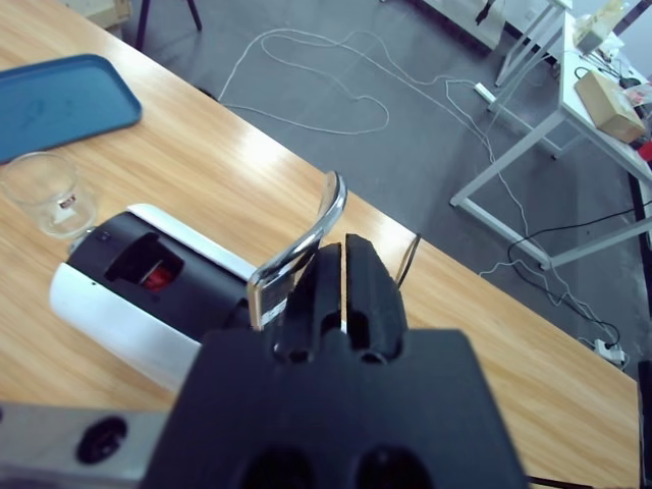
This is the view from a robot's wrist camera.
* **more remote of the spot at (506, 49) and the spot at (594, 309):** the spot at (506, 49)
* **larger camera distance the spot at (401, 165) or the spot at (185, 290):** the spot at (401, 165)
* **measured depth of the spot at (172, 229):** 0.7 ft
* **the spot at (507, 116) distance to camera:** 8.1 ft
